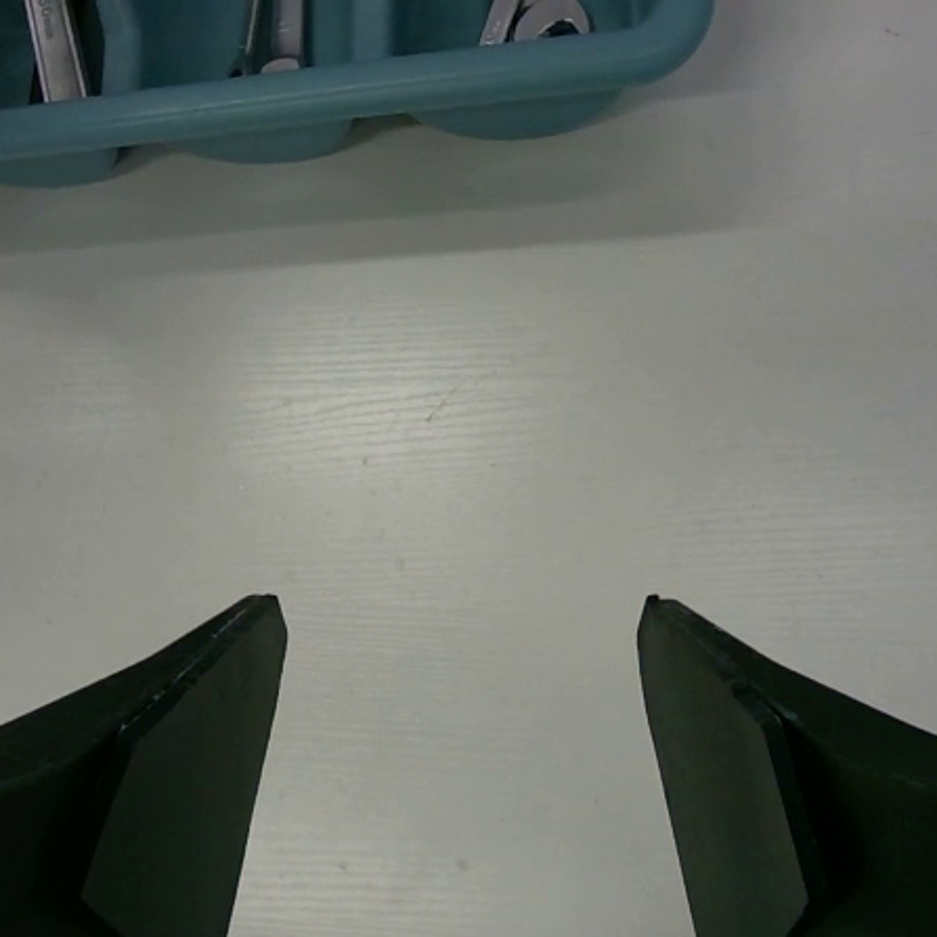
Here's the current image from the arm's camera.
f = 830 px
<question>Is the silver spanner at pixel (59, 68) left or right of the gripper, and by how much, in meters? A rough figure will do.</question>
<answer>For the silver spanner at pixel (59, 68): 0.20 meters left.</answer>
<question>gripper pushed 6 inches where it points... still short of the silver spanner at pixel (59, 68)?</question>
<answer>yes</answer>
